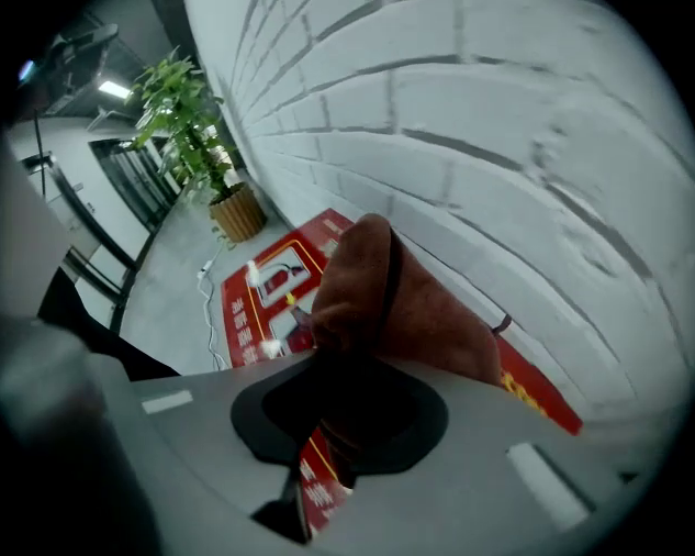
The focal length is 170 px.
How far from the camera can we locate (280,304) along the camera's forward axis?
0.149 metres

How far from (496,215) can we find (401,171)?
0.100m

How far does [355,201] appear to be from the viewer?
0.855 feet

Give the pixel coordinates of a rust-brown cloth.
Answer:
(396, 299)

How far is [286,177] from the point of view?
528 mm

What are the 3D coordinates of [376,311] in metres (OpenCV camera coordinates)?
(0.018, 0.021, 0.103)

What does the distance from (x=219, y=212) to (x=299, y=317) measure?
1356mm

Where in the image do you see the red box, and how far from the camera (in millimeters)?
(265, 287), 167 millimeters

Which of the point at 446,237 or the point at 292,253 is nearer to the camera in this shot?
the point at 446,237

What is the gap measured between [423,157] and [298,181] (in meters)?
0.434

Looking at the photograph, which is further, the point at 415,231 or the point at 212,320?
the point at 212,320

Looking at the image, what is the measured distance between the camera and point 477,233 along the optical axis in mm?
119

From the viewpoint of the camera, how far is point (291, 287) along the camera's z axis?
158 millimetres

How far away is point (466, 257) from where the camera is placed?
0.144 meters

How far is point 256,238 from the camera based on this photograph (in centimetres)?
121.5

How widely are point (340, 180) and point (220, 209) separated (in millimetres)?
1215

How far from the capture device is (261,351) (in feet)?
0.418

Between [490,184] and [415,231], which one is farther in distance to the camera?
[415,231]

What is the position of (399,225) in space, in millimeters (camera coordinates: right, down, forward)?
(68, -68, 206)
